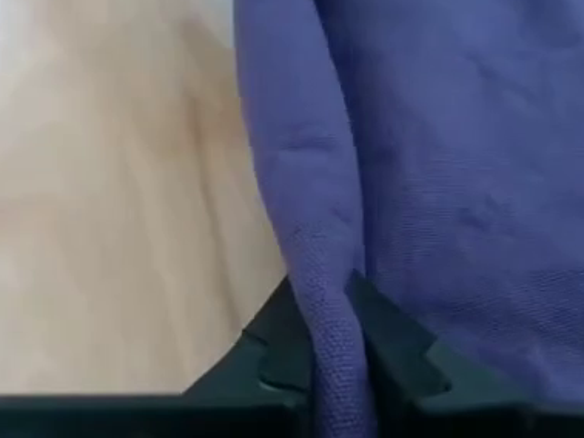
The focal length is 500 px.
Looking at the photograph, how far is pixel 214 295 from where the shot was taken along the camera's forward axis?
4.10 inches

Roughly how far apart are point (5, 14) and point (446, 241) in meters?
0.156

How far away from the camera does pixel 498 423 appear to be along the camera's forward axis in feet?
0.137

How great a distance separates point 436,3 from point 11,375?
0.142 meters

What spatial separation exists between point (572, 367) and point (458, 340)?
2.1cm

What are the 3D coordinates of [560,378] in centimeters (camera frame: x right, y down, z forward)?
(5.0, 3.0, 9.5)

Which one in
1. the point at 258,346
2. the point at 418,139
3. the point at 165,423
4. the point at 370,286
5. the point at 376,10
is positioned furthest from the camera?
the point at 376,10

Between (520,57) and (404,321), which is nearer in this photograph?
(404,321)

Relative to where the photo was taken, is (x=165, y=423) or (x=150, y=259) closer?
(x=165, y=423)

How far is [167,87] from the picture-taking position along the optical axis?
0.136 meters

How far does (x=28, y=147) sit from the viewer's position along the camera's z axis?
0.130 m

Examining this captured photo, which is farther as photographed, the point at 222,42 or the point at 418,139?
the point at 222,42

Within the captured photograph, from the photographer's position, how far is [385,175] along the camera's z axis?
116 mm

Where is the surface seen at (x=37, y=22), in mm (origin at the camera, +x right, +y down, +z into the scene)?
(-82, -63, 156)

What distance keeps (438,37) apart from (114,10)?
0.100 metres

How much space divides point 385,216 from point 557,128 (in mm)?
49

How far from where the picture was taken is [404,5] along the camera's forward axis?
0.143 meters

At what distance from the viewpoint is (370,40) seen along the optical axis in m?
0.137

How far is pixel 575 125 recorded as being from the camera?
4.78 inches

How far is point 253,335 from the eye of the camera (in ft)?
0.246

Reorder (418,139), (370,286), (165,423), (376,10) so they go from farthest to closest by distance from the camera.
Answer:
1. (376,10)
2. (418,139)
3. (370,286)
4. (165,423)

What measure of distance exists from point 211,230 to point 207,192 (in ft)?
0.035

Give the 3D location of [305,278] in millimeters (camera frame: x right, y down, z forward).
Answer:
(2, 10, 89)
